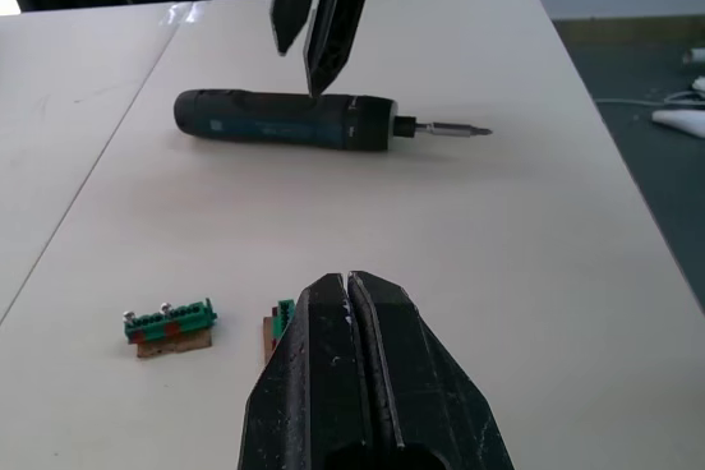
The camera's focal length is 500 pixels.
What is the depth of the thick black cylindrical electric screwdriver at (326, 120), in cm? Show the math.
Actual size ≈ 21.4 cm
Edge pixels: (174, 110), (491, 131)
Apparent size = sqrt((491 - 174)^2 + (131 - 110)^2) = 318 px
Distance = focal length * actual size / apparent size = 500 * 21.4 / 318 = 33.6 cm
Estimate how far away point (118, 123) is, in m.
0.399
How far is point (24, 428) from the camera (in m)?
0.219
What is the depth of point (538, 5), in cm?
46.3
